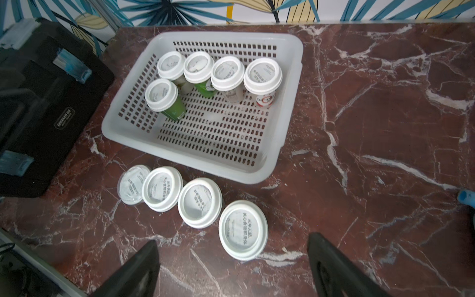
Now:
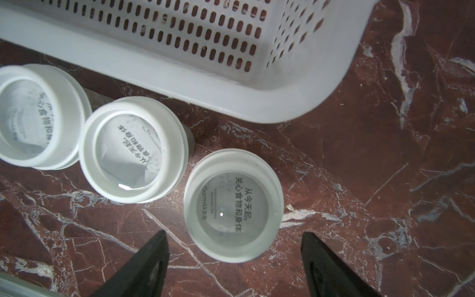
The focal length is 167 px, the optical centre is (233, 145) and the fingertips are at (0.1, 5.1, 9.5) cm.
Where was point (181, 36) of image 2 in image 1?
[221, 151]
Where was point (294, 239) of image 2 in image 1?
[290, 276]
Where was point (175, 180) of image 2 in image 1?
[215, 215]
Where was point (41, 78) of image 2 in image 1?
[169, 171]
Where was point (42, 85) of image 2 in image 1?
[169, 173]
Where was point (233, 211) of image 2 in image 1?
[242, 232]
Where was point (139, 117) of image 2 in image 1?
[203, 185]
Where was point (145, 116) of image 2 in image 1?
[206, 185]
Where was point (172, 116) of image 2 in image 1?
[216, 185]
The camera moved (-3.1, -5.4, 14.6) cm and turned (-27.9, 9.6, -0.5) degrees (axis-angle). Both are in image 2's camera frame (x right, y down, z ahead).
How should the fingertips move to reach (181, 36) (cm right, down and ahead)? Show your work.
Same point in image 1: (221, 151)
Lens distortion: small, but non-square pixels can throw off triangulation
Depth ≈ 17.2 cm
Right of the camera ≈ -5.3 cm
Down from the camera ≈ -10.6 cm
From the fingertips = (right, down, depth) − fingertips = (-5.3, -10.6, 17.2) − (0.1, 5.1, 9.5) = (-5.4, -15.7, 7.7) cm
Between the fingers? no
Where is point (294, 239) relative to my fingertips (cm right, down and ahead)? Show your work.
Same point in image 1: (290, 276)
Lens distortion: small
With the camera's turn undone = (290, 276) rotated by (27.9, -9.6, 0.5) degrees = (251, 173)
Parallax in y = 173 − 239 = -66 px
Pixels from centre = 173 − 145 = 28 px
Depth = (focal length × move down − pixels from centre × move ahead) / parallax = (167 × (-5.4) − 28 × 14.6) / (-66) = (-901.8 − 408.8) / (-66) = -1310.6 / (-66) = 19.9 cm
Right of the camera ≈ 7.3 cm
Down from the camera ≈ 10.4 cm
From the fingertips = (right, down, depth) − fingertips = (7.3, 10.4, 19.9) − (0.1, 5.1, 9.5) = (7.2, 5.3, 10.4) cm
Between the fingers? no
